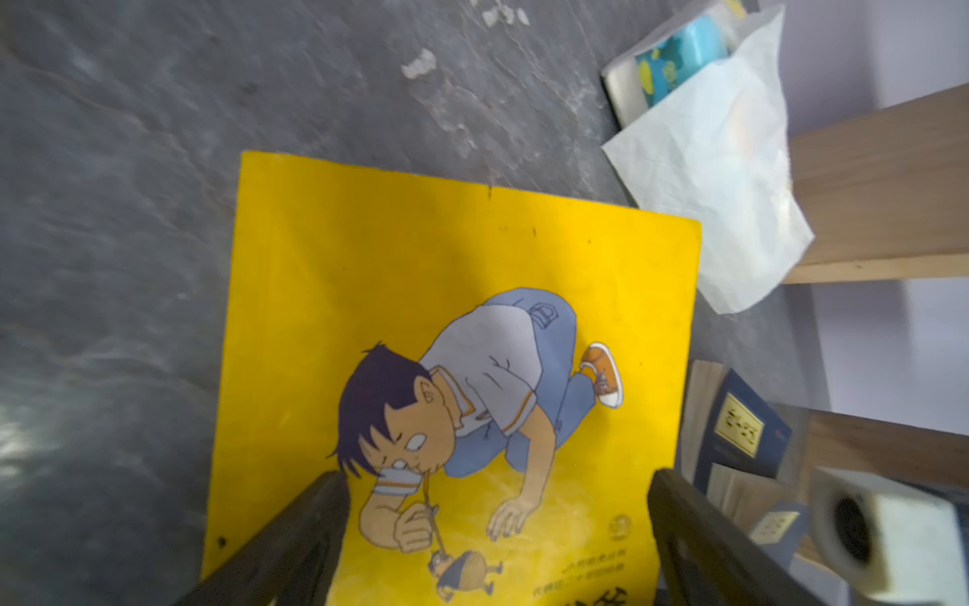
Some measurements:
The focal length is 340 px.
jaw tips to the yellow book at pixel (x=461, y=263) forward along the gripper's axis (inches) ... 1
